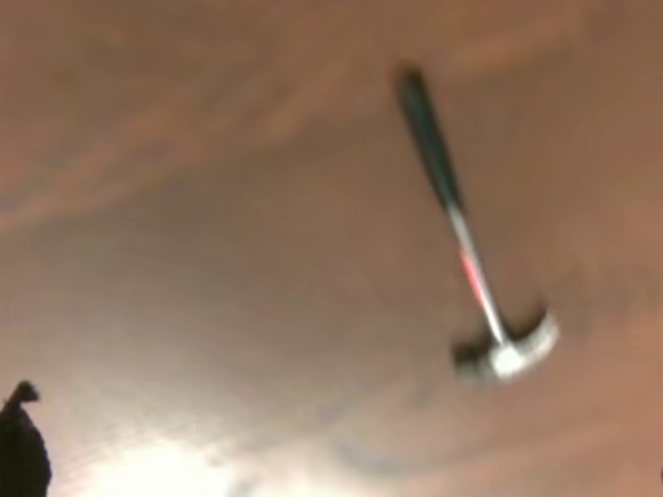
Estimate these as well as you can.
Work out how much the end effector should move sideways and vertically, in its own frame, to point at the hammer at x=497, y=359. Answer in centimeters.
9 to the right / 17 down
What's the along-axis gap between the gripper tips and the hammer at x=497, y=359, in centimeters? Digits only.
25
